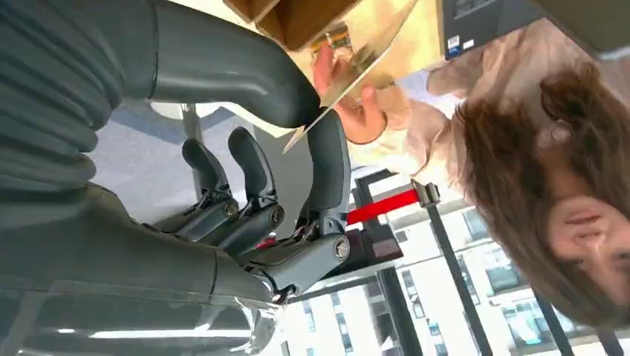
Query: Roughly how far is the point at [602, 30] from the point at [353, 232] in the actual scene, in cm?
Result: about 99.5 cm
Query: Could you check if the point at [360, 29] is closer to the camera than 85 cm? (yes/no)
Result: yes
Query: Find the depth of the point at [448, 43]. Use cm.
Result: about 48.5 cm
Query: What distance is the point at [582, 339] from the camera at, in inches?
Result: about 101.3 in
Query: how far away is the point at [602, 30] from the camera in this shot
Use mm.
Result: about 155 mm
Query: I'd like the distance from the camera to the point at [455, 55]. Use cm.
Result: about 51.9 cm
